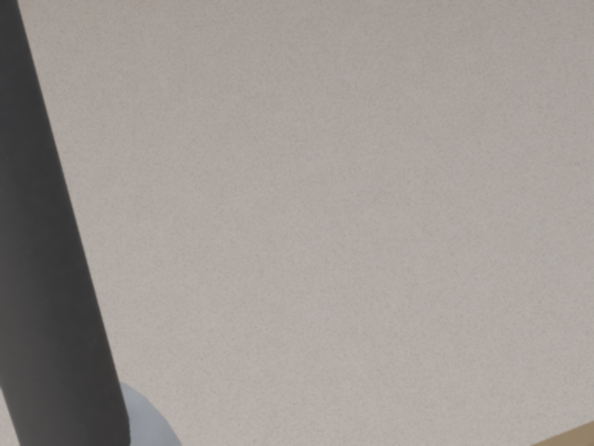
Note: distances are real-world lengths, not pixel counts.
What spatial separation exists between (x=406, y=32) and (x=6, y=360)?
2.298 meters

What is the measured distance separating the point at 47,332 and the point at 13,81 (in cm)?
10.9

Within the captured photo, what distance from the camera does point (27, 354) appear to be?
0.612 metres

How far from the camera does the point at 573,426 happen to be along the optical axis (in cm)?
209.4

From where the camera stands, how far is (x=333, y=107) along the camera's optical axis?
8.855ft

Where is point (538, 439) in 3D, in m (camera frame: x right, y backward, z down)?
(0.320, -2.082, 0.287)

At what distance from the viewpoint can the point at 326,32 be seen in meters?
2.882

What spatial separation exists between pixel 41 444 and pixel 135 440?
0.045m

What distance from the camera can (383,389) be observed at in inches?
85.68

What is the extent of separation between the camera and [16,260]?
23.00 inches

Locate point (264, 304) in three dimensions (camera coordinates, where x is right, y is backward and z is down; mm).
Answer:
(-48, -2331, 120)

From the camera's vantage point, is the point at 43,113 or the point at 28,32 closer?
the point at 43,113

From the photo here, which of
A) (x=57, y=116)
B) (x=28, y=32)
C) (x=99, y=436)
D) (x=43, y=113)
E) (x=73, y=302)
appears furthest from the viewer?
(x=28, y=32)

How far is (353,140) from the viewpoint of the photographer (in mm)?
2621

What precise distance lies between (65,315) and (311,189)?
1.929 meters

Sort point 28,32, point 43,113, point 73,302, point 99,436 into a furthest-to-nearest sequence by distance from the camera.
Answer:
point 28,32, point 99,436, point 73,302, point 43,113

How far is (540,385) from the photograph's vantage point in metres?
2.158

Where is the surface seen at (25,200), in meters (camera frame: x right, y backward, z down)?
(-0.099, -0.572, -0.008)

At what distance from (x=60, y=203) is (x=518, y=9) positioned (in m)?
2.379

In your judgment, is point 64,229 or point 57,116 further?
point 57,116

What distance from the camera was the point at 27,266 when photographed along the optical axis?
23.11 inches

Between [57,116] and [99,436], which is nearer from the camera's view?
[99,436]

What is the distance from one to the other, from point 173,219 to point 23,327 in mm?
1901
